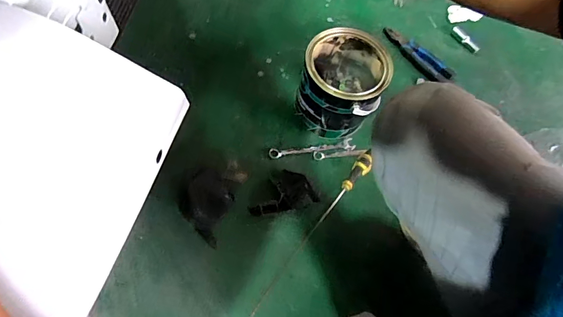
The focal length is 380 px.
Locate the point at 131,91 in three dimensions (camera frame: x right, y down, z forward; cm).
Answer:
(-8.6, -3.9, 21.3)

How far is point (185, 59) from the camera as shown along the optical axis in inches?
32.85

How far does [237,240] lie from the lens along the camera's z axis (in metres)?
0.682

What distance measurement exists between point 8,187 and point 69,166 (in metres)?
0.029

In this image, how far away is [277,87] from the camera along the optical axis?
852mm

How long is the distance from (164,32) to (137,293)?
55.0 centimetres

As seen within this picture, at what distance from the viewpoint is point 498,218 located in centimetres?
38.4

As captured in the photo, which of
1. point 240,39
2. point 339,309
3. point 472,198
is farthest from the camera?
point 240,39

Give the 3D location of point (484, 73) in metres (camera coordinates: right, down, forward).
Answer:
(0.482, -0.204, 0.928)

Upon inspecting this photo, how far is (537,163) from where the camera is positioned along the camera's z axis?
39.8 centimetres

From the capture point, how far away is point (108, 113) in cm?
20.7

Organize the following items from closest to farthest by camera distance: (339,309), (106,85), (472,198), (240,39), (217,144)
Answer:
(106,85), (472,198), (339,309), (217,144), (240,39)

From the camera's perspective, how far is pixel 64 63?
19.2 cm

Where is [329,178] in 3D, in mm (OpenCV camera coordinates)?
(93, 39, 759)

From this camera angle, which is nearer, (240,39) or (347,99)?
(347,99)

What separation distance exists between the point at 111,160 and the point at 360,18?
0.870 metres

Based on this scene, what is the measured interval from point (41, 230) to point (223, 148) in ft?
2.039

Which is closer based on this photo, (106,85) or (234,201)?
(106,85)

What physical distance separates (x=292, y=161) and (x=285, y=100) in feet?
0.511

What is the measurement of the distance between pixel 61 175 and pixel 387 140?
30.0cm

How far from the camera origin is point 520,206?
1.265 ft

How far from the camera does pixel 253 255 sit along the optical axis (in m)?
0.678
